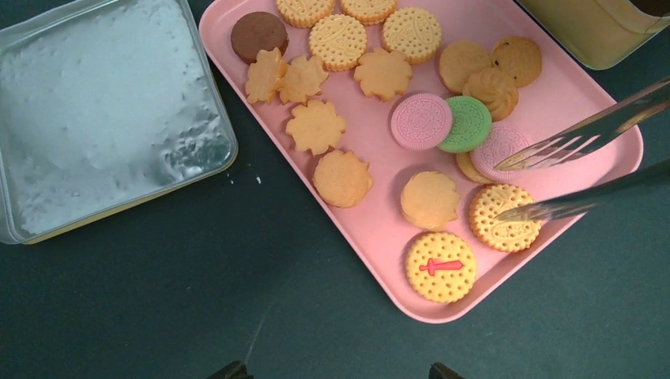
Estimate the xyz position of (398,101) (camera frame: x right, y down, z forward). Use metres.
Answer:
(0.047, -0.070, 0.265)

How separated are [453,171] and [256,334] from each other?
182 mm

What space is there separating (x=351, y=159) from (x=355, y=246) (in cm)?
6.1

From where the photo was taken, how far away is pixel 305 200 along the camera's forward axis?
0.837 ft

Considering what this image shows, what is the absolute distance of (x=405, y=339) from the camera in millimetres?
232

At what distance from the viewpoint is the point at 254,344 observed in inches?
9.25

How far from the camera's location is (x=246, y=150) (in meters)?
0.265

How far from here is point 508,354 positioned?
0.227 meters

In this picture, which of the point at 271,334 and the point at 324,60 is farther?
the point at 324,60

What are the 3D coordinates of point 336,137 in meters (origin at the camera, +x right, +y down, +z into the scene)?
(-0.001, -0.039, 0.248)

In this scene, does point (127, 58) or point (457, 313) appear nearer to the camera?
point (457, 313)

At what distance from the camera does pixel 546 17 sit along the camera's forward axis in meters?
0.273

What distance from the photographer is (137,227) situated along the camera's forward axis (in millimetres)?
256

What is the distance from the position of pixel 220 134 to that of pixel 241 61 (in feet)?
0.208

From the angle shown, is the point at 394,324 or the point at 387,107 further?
the point at 387,107

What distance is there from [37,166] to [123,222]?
84 mm

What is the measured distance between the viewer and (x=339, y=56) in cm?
26.4
